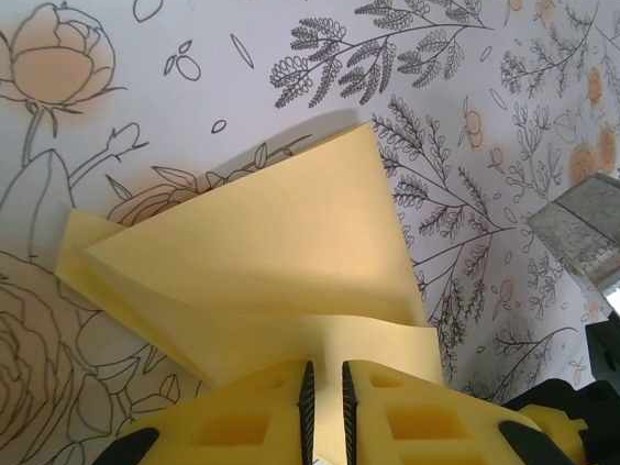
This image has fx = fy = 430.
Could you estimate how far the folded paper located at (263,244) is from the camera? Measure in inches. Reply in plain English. From where the picture was taken, the folded paper located at (263,244) is about 3.9 in away.
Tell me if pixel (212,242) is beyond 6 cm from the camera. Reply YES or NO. YES
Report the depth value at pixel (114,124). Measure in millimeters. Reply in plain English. In camera coordinates, pixel (114,124) has a depth of 83 mm.
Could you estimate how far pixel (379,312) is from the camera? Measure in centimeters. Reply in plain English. The range from the camera to pixel (379,312) is 12.4 cm.
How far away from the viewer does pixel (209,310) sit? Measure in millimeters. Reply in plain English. In camera coordinates, pixel (209,310) has a depth of 91 mm.
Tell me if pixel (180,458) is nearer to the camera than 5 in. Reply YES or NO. YES
